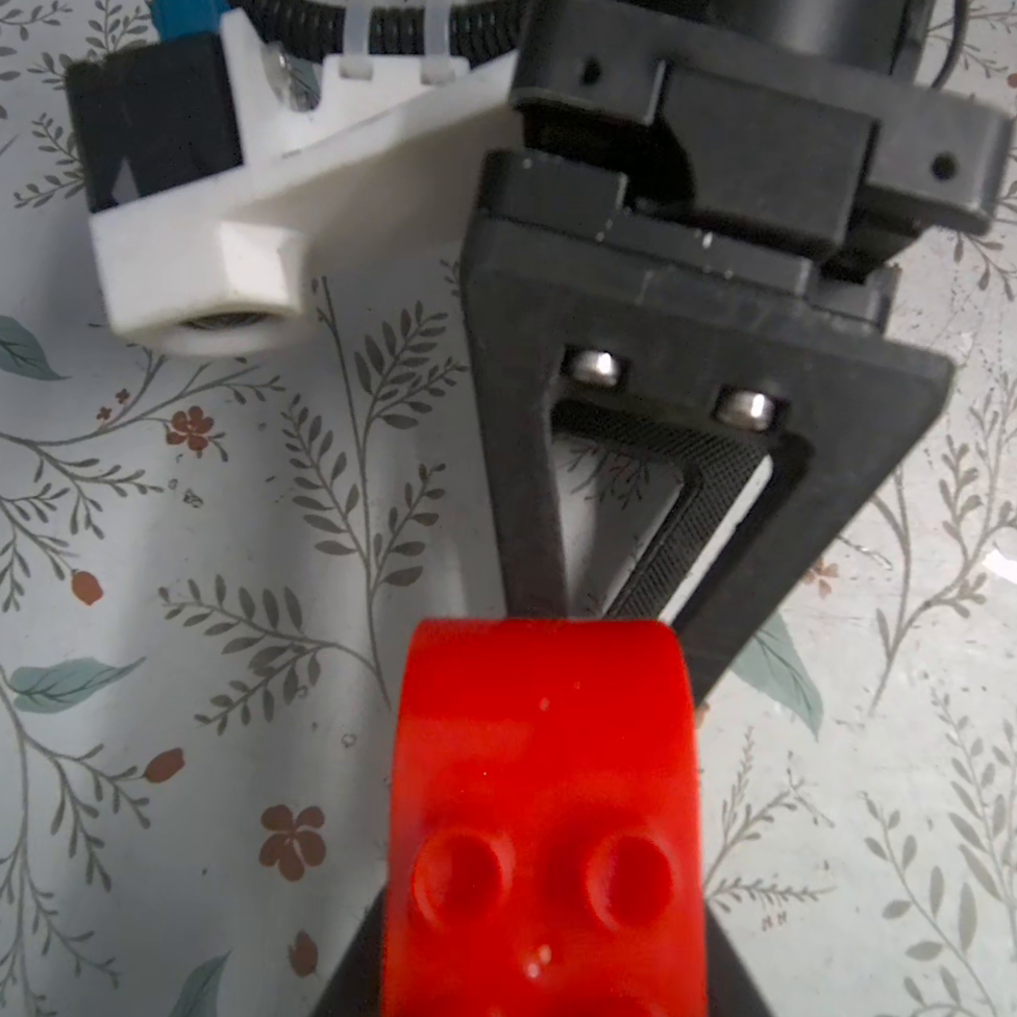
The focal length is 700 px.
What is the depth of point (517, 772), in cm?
7.4
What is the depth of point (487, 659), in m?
0.080
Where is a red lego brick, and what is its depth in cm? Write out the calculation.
Location: (545, 966)
Endpoints: (390, 883), (699, 883)
Size in the image = 699 − 390 = 309 px
Real size ≈ 3.1 cm
Depth = focal length × real size / size in the image = 700 × 3.1 / 309 = 7.0 cm
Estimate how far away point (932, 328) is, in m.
0.210
